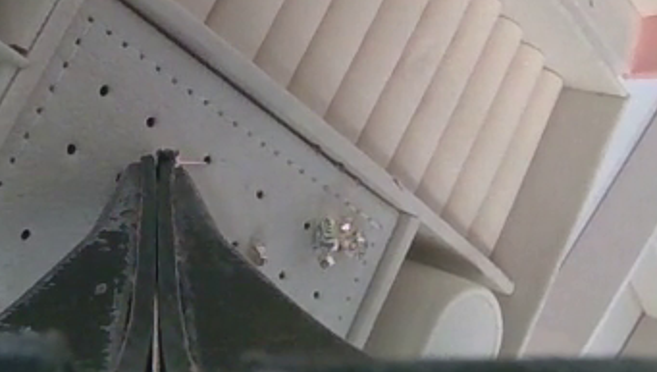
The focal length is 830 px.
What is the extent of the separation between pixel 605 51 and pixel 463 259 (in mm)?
72

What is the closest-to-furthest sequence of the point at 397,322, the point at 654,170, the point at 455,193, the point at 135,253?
the point at 135,253 → the point at 397,322 → the point at 455,193 → the point at 654,170

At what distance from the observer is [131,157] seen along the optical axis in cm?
14.8

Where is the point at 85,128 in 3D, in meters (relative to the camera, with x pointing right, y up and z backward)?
(-0.042, 0.010, -0.139)

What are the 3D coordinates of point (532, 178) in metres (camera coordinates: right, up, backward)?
(0.056, 0.003, -0.252)

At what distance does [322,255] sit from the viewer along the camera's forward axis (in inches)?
7.47

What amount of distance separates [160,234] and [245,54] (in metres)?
0.07

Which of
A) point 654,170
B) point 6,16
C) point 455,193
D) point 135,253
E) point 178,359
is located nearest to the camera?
point 178,359

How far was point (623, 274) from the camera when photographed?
411mm

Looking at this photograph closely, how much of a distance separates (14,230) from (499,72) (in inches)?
5.70

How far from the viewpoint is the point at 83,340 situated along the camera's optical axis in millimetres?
74

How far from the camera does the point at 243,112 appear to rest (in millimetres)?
165

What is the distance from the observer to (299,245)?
0.606ft

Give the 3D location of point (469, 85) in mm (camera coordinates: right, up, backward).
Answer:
(36, 27, -226)

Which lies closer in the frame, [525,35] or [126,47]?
[126,47]

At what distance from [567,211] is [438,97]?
0.05 meters

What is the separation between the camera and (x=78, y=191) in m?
0.14

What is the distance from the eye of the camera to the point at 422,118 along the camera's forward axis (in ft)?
0.71

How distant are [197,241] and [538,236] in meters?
0.16

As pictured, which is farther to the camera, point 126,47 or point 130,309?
point 126,47

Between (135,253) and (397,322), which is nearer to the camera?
(135,253)

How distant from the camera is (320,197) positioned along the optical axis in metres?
0.19
